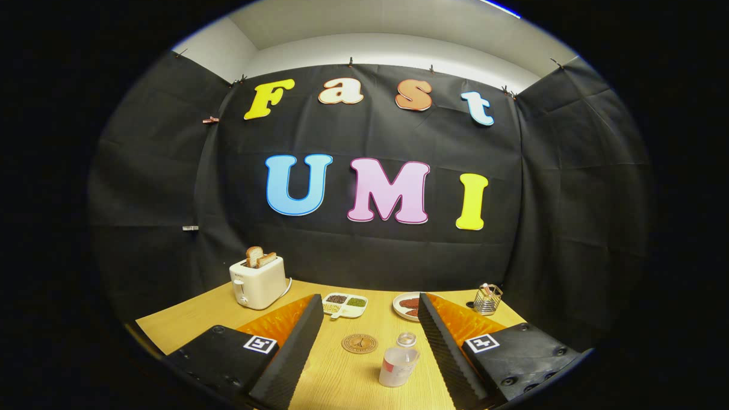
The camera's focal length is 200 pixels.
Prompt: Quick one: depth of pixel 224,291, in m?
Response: 0.548 metres or so.

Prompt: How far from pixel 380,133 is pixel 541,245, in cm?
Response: Best guess: 101.2 centimetres.

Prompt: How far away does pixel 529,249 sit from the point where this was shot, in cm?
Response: Somewhere near 71.7 centimetres.

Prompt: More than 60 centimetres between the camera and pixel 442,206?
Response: yep

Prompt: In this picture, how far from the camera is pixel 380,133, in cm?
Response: Close to 83.1 centimetres.

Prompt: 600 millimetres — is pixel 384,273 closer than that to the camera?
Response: nope

